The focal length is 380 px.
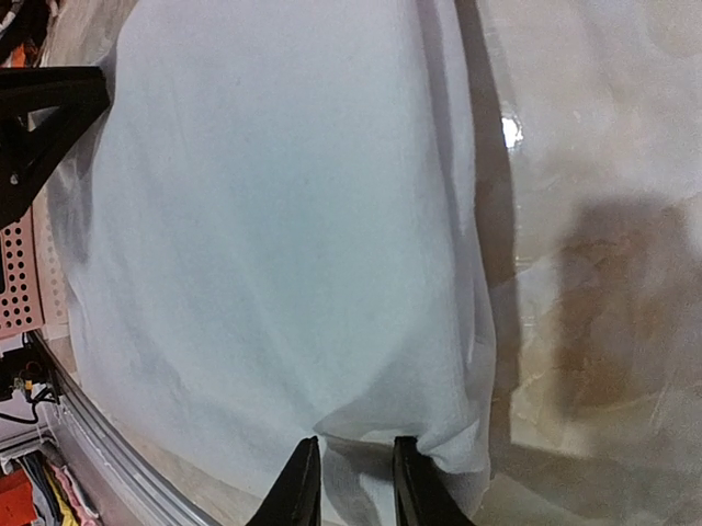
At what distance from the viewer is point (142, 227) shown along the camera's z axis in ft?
0.512

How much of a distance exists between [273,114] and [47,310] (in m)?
0.452

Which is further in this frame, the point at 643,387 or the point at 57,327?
the point at 57,327

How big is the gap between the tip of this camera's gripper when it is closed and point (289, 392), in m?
0.036

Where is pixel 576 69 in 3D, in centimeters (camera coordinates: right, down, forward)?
(5.4, -4.6, 7.1)

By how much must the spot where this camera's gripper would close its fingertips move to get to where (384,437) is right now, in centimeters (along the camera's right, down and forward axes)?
(0.8, -0.3, 0.3)

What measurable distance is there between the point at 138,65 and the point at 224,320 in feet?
0.420

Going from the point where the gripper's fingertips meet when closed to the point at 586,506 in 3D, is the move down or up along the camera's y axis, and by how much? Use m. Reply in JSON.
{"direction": "down", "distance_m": 0.021}

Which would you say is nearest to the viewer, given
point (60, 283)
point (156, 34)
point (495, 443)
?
point (495, 443)

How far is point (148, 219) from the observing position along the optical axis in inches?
6.01

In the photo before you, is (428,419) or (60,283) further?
(60,283)

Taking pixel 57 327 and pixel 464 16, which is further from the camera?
pixel 57 327

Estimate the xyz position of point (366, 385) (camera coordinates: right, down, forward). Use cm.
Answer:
(0.4, 3.4, 9.8)

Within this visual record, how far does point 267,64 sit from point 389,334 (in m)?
0.088

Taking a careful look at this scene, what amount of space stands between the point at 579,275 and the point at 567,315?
0.034 feet

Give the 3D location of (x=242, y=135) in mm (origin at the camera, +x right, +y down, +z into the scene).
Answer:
(-36, -41, 114)

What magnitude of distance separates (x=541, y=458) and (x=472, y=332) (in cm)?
4.8

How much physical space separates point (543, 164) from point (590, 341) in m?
0.045

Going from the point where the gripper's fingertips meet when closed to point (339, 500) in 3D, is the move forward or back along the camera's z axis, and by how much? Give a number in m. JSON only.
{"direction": "forward", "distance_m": 0.018}

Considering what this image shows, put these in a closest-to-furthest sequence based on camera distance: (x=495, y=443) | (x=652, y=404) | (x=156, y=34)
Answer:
1. (x=652, y=404)
2. (x=495, y=443)
3. (x=156, y=34)

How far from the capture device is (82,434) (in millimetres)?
352

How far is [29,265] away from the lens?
0.361 m

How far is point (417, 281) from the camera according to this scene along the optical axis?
0.085 metres

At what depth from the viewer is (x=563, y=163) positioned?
77 millimetres

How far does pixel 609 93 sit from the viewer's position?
0.068 metres

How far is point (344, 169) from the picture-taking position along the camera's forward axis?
9.4 centimetres

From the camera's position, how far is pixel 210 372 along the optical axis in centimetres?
14.4
